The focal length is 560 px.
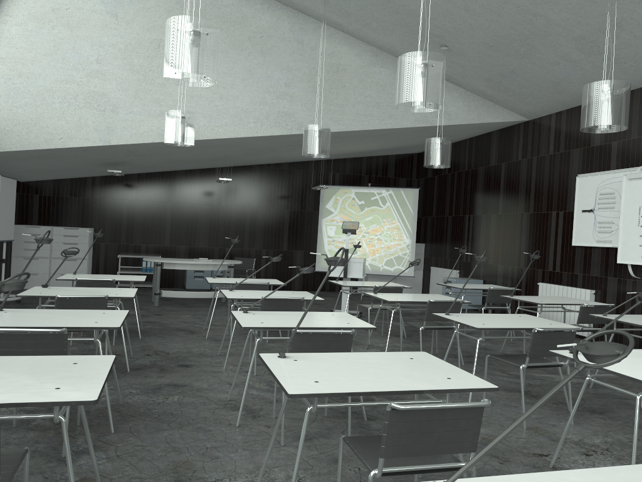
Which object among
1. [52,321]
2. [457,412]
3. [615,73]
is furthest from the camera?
[615,73]

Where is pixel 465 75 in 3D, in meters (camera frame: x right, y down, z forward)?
(2.12, -2.42, 8.16)

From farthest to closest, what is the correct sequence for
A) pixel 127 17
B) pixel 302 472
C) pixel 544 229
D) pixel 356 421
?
pixel 544 229, pixel 127 17, pixel 356 421, pixel 302 472

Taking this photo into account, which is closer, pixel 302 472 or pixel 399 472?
pixel 399 472

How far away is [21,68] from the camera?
697cm

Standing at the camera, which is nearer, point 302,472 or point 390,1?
point 302,472

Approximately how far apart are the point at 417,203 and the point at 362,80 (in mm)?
3653

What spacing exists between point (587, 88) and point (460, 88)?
4.14 metres

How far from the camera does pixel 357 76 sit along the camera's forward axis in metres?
8.18

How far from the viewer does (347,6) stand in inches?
290

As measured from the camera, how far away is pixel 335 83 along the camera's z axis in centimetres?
808

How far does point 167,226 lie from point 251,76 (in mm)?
4629

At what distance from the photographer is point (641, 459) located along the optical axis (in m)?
3.35

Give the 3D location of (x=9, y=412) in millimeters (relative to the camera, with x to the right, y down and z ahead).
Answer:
(-2029, 1118, 3624)

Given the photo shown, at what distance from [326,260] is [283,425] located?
1213 millimetres

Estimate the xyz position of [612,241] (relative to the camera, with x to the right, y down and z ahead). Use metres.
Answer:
(3.71, 0.01, 7.07)

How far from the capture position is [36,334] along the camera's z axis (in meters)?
2.92

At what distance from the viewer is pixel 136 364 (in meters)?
5.02

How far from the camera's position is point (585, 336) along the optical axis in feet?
24.7

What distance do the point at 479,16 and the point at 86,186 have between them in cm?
795

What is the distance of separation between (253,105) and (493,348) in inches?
177

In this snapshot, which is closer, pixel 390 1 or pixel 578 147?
pixel 390 1

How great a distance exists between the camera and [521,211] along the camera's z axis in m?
8.99
